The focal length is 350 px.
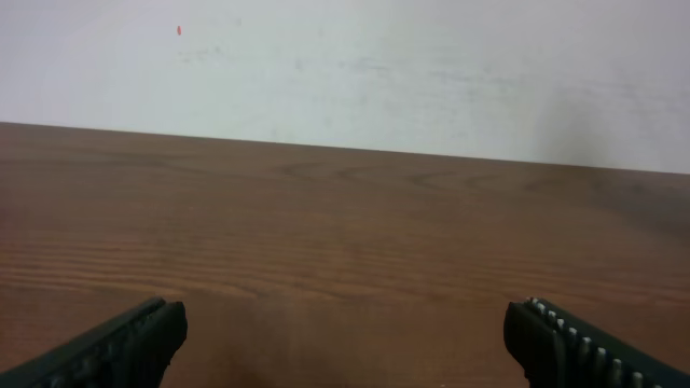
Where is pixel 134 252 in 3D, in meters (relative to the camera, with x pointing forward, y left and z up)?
(0.346, 0.212, -0.058)

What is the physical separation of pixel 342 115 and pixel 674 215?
55.8cm

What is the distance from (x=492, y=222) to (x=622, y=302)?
0.161 meters

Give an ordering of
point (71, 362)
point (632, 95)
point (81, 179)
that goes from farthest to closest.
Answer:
point (632, 95), point (81, 179), point (71, 362)

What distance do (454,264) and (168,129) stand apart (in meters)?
0.504

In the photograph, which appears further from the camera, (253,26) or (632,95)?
(632,95)

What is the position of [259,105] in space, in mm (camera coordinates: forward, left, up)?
(580, 146, 148)

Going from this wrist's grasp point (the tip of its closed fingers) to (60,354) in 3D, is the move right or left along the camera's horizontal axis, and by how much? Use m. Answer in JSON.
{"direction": "left", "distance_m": 0.051}

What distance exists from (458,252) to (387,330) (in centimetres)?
14.9

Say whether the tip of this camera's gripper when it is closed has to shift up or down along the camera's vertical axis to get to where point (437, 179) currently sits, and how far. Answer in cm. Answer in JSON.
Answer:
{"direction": "up", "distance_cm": 5.8}

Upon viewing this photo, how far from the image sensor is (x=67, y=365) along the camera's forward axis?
0.060 metres

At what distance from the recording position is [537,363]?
8.6 centimetres

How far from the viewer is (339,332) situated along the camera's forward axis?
0.295m

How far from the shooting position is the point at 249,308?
0.305 metres

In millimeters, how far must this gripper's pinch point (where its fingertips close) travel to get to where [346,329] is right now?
218

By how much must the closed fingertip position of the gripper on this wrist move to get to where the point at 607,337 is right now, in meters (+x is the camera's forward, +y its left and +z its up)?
(-0.025, -0.054, 0.004)

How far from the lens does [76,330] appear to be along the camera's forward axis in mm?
269

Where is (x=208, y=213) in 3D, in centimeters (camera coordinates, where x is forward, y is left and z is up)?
(41.6, 16.5, -2.3)

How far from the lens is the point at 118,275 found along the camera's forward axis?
0.319 meters

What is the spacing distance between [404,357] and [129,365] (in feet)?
0.800

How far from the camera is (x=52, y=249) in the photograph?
1.108ft

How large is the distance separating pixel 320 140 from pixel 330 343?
0.401m

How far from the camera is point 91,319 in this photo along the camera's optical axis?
277 millimetres

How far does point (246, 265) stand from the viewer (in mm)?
349

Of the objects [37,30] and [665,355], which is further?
[37,30]

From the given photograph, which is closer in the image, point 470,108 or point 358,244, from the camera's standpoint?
point 358,244

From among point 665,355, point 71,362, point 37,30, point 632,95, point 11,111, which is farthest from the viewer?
point 632,95
